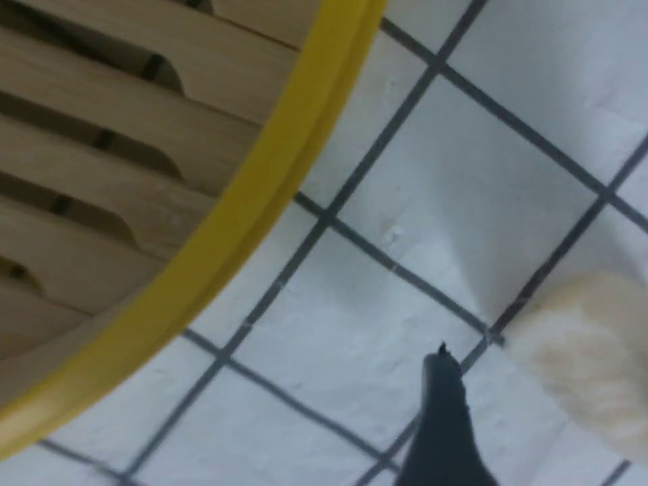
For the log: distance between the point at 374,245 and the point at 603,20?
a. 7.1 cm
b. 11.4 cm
a
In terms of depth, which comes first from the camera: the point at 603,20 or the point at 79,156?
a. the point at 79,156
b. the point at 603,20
a
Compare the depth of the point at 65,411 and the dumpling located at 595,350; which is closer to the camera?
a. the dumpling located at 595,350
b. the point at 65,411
b
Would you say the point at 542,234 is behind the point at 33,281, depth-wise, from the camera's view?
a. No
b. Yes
b
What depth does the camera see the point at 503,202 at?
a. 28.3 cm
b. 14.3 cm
b
